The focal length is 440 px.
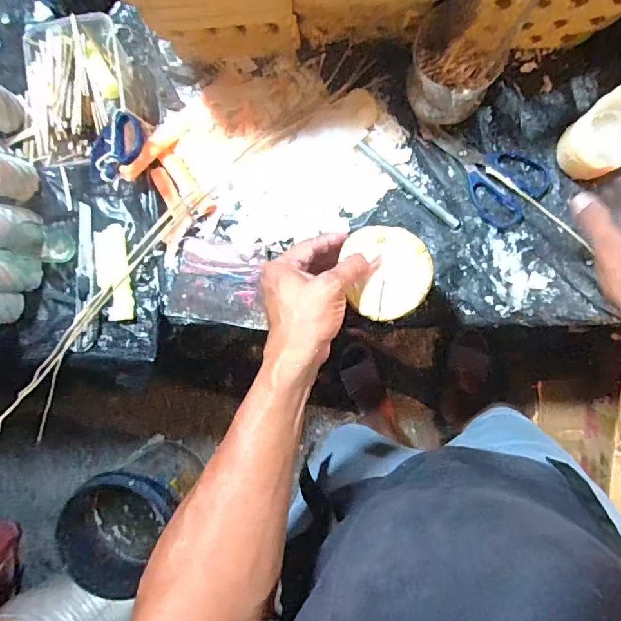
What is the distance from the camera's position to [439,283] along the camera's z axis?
53.6cm

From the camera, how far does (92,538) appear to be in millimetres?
1170

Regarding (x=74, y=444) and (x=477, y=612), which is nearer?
(x=477, y=612)

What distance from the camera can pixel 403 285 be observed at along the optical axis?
15.61 inches

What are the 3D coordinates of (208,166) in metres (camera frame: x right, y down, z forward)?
(-0.131, -0.185, 0.557)

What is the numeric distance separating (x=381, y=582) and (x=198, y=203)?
470 millimetres

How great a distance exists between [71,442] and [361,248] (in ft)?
4.35

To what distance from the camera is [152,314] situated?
59.1cm

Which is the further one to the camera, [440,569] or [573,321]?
[573,321]

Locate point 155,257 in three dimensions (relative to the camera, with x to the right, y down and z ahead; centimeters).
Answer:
(-20.5, -7.1, 58.2)

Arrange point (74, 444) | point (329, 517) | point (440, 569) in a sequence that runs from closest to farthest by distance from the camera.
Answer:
point (440, 569) → point (329, 517) → point (74, 444)

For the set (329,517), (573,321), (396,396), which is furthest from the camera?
(396,396)

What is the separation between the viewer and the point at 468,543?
278 mm

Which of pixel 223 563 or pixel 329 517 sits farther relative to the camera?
pixel 329 517

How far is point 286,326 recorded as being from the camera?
1.178ft

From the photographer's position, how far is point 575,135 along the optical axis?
1.503 feet

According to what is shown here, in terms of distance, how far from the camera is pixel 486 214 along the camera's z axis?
533 millimetres

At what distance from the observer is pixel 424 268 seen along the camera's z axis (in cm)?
39.5

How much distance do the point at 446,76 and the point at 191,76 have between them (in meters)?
0.32

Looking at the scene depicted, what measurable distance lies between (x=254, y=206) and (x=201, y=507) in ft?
1.21

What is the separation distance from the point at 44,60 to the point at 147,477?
92.4cm

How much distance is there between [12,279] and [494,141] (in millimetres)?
636

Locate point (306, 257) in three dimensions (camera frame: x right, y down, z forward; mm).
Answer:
(-4, -49, 402)
